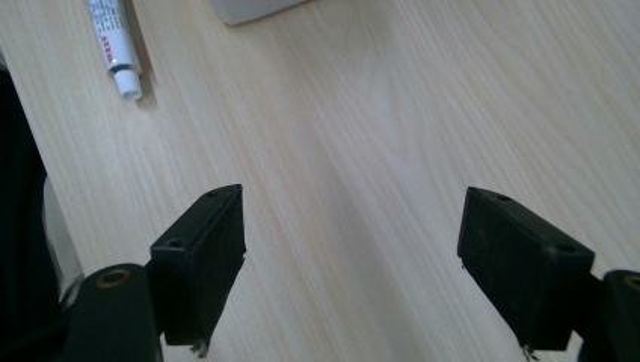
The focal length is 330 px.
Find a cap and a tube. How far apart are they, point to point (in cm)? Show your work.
Cap: at (127, 80), depth ≈ 22.4 cm
Tube: at (118, 56), depth ≈ 22.3 cm
Difference in the image plane ≈ 1.7 cm
Depth difference = 22.4 − 22.3 = 0.1 cm
Distance = √(difference in the image plane² + depth difference²) = √(1.7² + 0.1²) = 1.7 cm
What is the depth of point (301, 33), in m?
0.26
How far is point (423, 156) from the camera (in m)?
0.25
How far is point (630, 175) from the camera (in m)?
0.26
